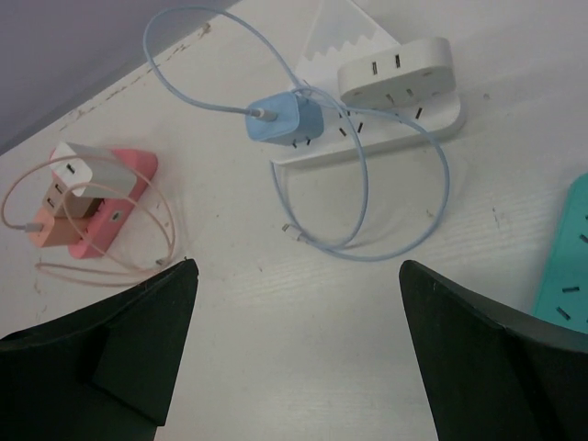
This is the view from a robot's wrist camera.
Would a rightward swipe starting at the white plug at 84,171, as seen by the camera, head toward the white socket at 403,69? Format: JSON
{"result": "yes"}
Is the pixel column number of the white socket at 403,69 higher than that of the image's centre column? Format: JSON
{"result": "yes"}
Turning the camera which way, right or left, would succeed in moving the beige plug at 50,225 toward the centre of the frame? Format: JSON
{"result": "left"}
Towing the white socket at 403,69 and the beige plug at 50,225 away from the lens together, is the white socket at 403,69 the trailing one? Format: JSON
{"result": "yes"}
